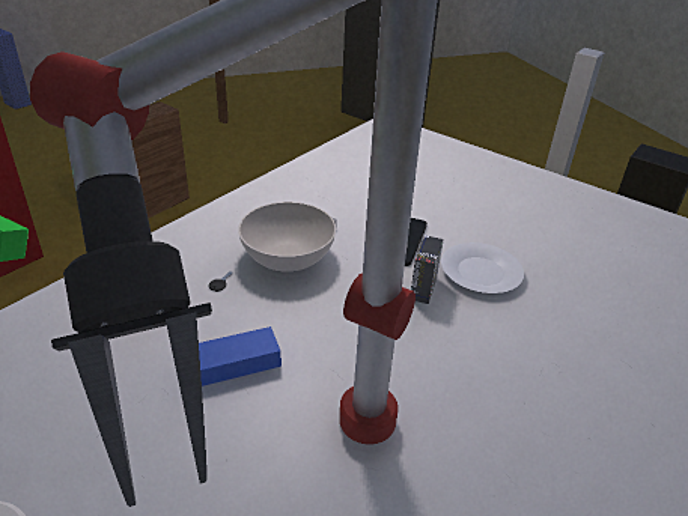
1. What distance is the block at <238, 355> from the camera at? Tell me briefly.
31.2 inches from the camera.
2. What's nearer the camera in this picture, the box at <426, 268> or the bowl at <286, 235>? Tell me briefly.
Going with the box.
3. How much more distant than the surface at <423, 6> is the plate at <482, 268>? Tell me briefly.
About 23.2 inches further away.
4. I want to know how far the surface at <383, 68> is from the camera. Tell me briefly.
It's roughly 18.1 inches from the lens.
